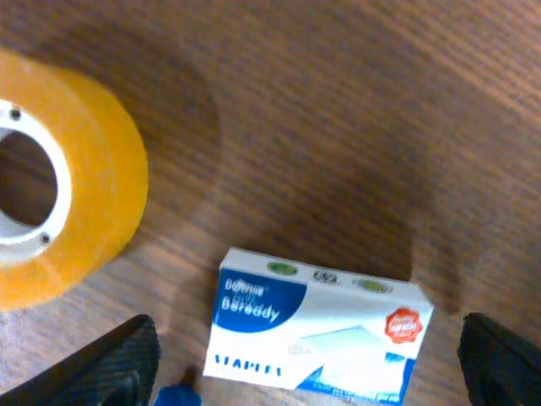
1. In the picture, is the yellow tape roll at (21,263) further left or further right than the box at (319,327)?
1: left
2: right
1: left
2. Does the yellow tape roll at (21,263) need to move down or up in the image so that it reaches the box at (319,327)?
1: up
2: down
2: down
